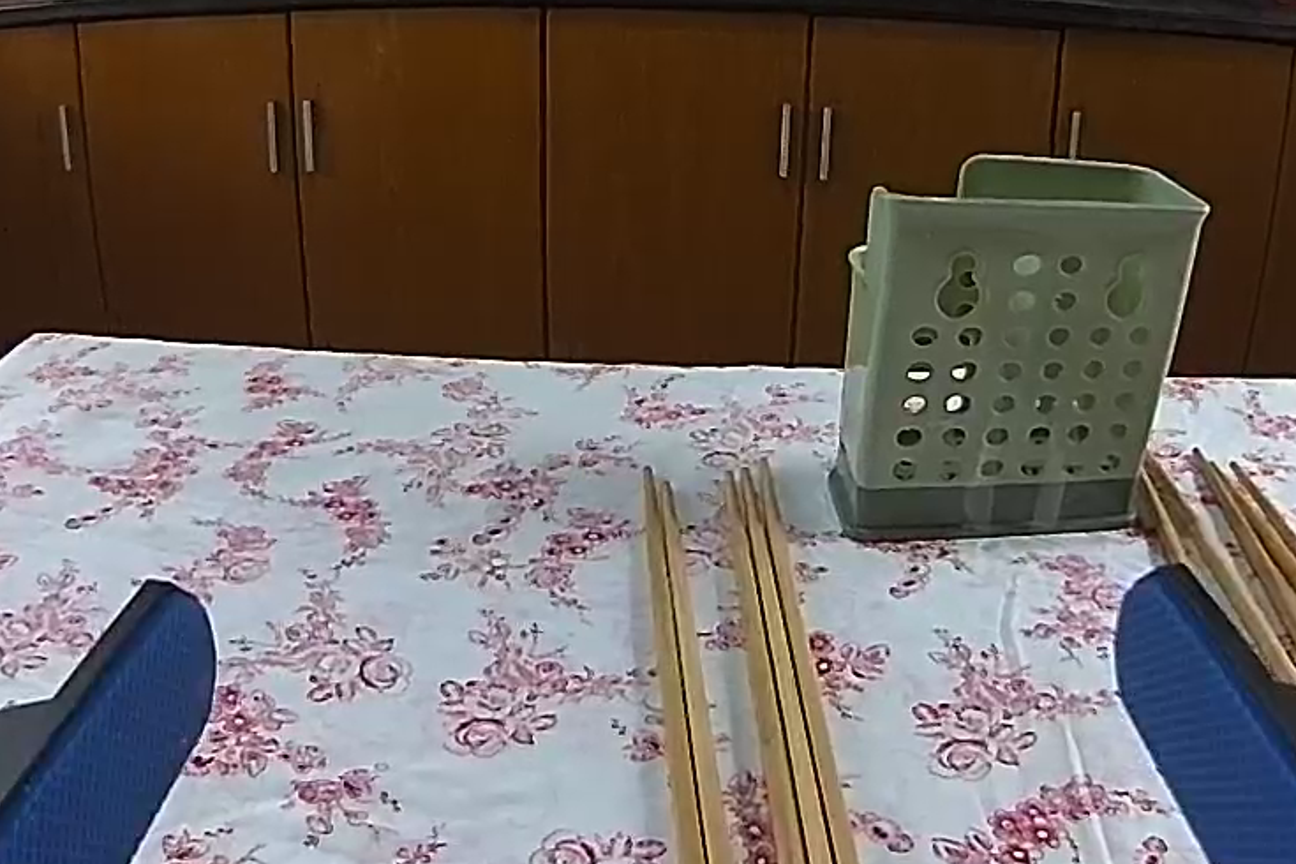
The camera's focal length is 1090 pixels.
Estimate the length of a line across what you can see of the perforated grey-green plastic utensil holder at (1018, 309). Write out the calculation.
Physical span ≈ 15.1 cm
Edge pixels: (1002, 533), (1035, 159)
Span in the image = √((1035 - 1002)² + (533 - 159)²) = 375 px
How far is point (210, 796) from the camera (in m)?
0.26
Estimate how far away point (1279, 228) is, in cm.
156.3
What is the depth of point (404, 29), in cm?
147.9
